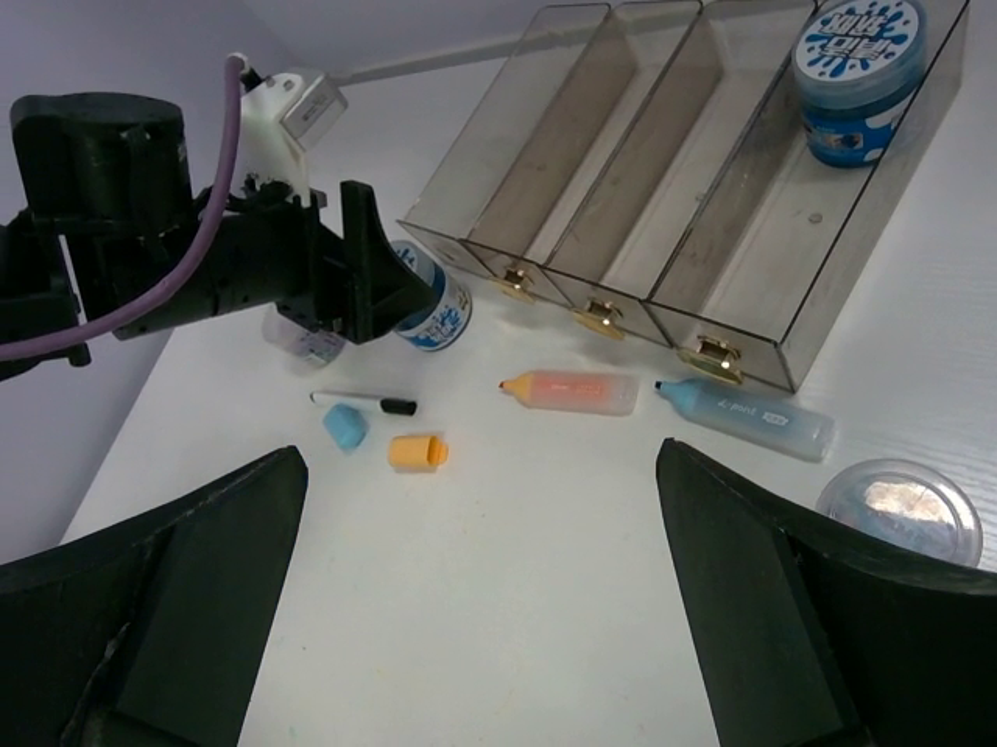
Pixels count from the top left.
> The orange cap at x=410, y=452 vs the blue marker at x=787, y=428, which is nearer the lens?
blue marker
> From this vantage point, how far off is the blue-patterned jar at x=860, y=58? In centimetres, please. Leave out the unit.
32.2
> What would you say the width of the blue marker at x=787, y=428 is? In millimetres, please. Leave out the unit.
25
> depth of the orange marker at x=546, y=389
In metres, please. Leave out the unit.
0.419
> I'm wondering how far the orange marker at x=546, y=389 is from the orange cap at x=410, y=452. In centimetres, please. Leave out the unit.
11.4
